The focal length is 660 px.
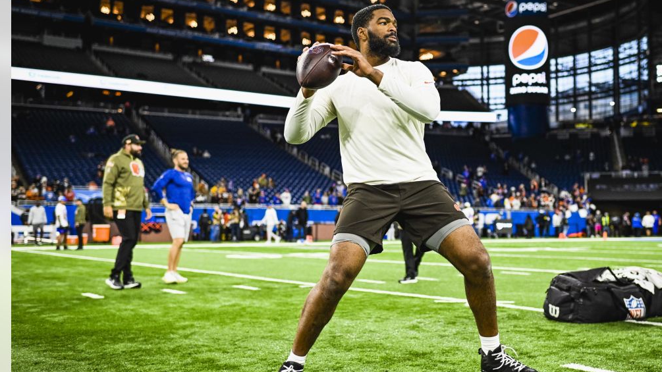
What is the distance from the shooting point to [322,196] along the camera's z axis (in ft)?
109

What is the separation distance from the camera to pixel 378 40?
357cm

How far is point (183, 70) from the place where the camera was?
41326 mm

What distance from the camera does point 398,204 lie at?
349 cm

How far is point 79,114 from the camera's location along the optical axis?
121 feet

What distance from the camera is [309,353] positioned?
438cm

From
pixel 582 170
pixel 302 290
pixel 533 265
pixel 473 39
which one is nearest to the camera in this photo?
pixel 302 290

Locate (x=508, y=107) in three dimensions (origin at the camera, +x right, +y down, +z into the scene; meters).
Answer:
(10.07, -4.44, 37.03)

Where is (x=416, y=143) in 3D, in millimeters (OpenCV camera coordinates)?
(470, -235, 3609)

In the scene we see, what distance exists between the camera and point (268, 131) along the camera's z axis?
42.2 metres

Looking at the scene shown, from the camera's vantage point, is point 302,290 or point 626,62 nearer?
point 302,290

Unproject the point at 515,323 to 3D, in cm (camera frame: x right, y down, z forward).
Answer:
(158, 118, 556)

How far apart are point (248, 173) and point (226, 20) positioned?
47.5 feet

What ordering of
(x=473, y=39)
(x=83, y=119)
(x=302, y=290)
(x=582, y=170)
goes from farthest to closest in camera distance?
(x=473, y=39), (x=582, y=170), (x=83, y=119), (x=302, y=290)

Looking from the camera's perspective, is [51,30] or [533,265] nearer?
[533,265]

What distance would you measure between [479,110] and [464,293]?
4038 centimetres

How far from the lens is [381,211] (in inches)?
136

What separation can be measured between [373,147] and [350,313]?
123 inches

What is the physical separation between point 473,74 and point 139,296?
172 feet

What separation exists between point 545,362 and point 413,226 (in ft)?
4.36

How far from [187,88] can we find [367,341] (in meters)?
34.9

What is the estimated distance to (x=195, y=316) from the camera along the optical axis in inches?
246
